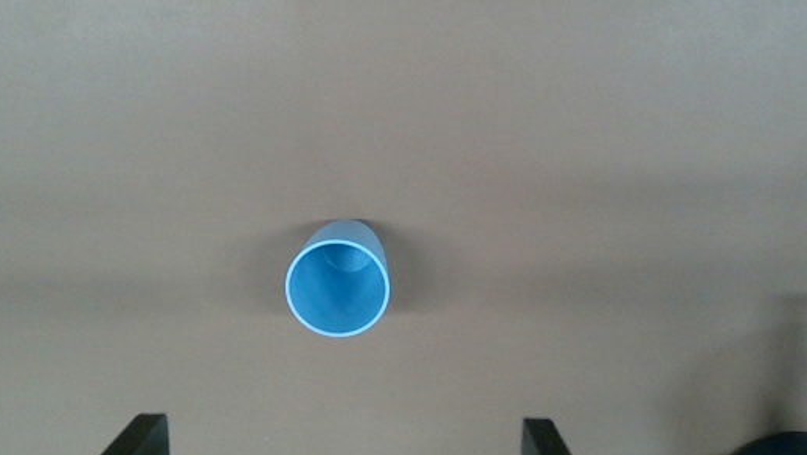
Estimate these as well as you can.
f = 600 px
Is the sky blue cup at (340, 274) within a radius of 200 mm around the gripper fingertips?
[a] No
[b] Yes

a

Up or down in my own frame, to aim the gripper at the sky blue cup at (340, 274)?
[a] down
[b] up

a

